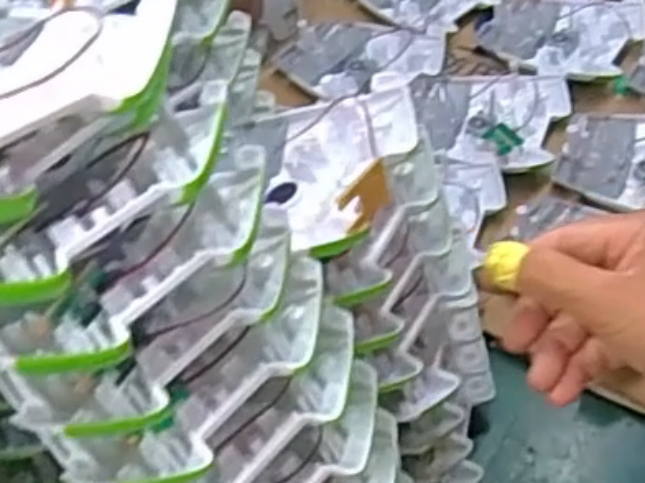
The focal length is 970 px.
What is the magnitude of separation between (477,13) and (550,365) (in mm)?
391

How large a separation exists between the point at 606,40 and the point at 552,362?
14.06 inches

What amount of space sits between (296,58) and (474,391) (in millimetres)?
313

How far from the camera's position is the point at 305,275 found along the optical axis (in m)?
0.34

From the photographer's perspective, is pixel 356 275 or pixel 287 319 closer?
pixel 287 319

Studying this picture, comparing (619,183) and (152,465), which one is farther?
(619,183)

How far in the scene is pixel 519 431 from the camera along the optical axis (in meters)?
0.51

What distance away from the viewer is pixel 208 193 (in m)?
0.32

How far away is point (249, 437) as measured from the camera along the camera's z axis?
33.6 centimetres

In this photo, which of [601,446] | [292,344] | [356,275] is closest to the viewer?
[292,344]

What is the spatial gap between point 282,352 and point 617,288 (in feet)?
0.45

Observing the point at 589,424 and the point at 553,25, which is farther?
the point at 553,25

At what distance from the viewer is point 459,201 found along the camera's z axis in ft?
1.95

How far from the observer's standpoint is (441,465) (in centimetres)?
46.3

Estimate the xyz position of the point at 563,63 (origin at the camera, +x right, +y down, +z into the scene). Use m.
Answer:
(0.172, -0.127, 0.677)

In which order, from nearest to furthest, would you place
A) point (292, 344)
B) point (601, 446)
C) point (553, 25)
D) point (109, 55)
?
1. point (109, 55)
2. point (292, 344)
3. point (601, 446)
4. point (553, 25)

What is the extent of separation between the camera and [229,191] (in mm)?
320

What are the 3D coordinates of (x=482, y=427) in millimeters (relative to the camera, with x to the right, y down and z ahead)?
(85, 98, 516)

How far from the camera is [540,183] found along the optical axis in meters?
0.61

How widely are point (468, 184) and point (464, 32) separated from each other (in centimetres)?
18.0

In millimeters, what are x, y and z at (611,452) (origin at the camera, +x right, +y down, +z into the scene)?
(149, 108, 500)

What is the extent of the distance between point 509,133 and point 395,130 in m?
0.25

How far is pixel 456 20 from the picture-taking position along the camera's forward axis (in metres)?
0.73
